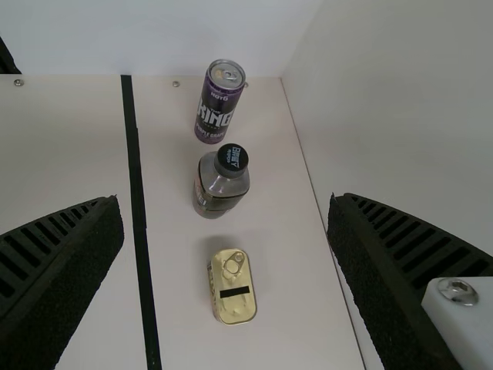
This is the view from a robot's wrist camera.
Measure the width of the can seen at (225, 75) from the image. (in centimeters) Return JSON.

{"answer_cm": 5.4}

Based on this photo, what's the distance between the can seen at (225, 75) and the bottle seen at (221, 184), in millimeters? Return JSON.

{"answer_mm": 158}

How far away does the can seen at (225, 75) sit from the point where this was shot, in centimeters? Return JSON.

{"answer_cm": 42.2}

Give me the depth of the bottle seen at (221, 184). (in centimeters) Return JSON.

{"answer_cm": 38.0}

